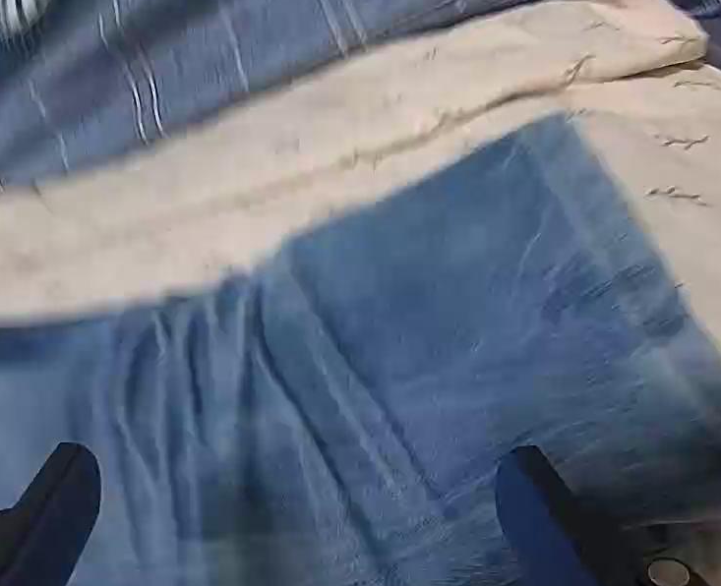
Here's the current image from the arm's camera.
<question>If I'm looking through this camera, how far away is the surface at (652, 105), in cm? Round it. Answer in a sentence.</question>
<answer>The z-distance from the camera to the surface at (652, 105) is 27 centimetres.</answer>
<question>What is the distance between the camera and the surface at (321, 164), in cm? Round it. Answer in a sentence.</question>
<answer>Looking through the camera, the surface at (321, 164) is about 33 centimetres away.</answer>
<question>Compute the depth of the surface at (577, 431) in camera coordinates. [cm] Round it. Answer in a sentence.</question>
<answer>The estimated depth of the surface at (577, 431) from the camera is 16 centimetres.</answer>
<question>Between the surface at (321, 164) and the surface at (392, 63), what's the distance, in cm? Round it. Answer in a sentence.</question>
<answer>distance from the surface at (321, 164) to the surface at (392, 63) is roughly 9 centimetres</answer>
